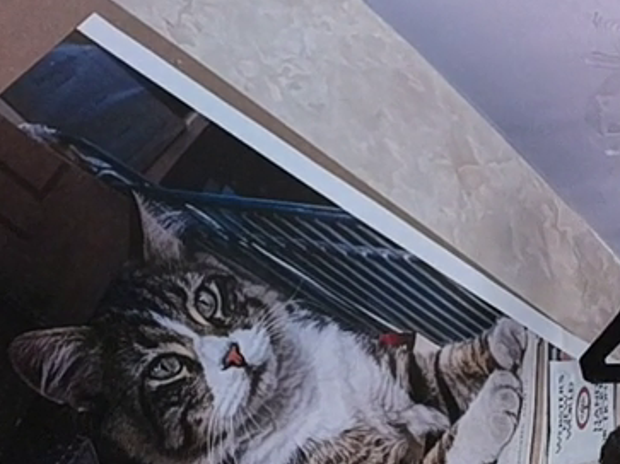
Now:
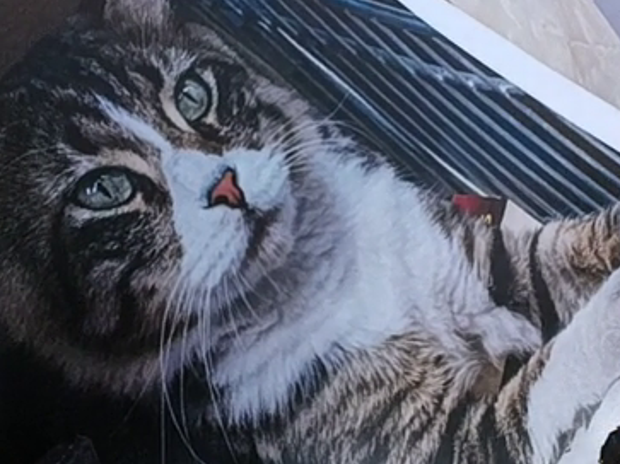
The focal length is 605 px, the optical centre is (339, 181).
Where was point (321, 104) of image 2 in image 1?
[286, 290]
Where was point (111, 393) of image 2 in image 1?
out of view
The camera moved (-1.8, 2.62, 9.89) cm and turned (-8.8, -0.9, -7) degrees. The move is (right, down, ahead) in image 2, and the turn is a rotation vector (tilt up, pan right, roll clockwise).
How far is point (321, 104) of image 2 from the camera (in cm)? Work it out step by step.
Match in image 1: (286, 290)
Lens distortion: small
Corrected for the turn = (286, 290) rotated by (8.8, 0.9, 7) degrees = (289, 190)
Disparity in y = 190 - 104 = 86 px
Pixels from centre = 190 - 181 = 9 px
Depth = (focal length * move down - pixels from centre * move ahead) / disparity = (605 * 2.62 - 9 * 9.89) / 86 = (1585.1 - 89.01) / 86 = 1496.09 / 86 = 17.4 cm
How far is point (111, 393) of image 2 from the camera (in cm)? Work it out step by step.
Match in image 1: out of view, so can't triangulate
Depth ~ 10.7 cm
